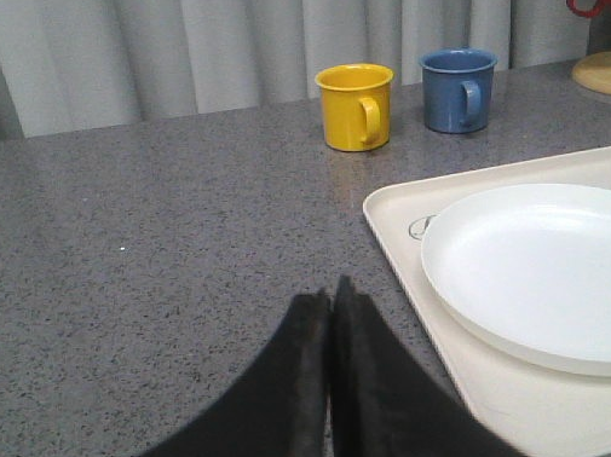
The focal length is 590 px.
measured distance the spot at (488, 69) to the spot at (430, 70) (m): 0.056
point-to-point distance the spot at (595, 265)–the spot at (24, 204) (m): 0.482
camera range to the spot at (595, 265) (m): 0.391
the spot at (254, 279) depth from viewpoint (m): 0.421
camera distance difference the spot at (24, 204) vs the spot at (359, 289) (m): 0.158
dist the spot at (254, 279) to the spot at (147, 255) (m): 0.096
